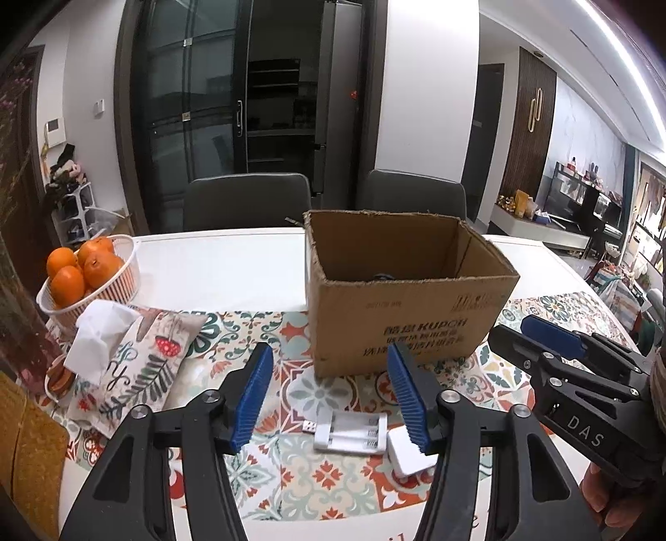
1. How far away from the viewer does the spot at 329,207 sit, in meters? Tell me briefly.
Seen from the camera, the spot at 329,207 lies at a depth of 1.68 metres.
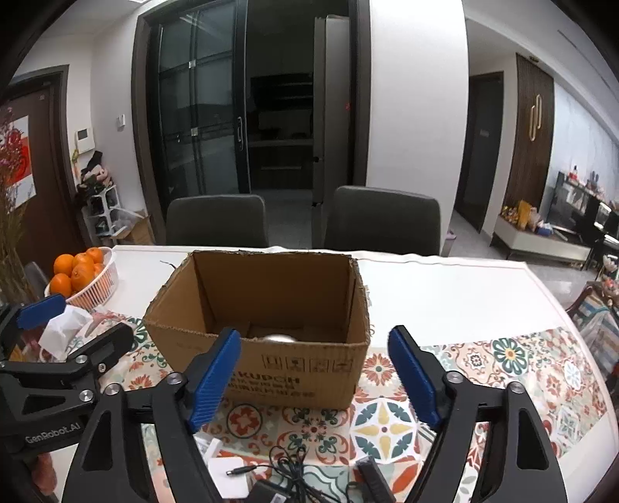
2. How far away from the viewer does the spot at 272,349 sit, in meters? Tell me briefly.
Seen from the camera, the spot at 272,349 lies at a depth of 0.19 metres.
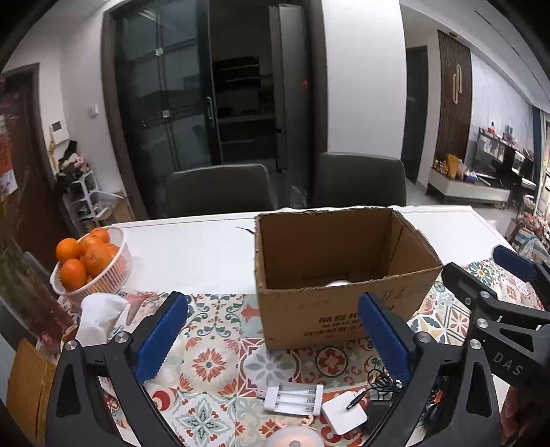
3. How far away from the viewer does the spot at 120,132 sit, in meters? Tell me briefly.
Seen from the camera, the spot at 120,132 lies at a depth of 1.15 metres.
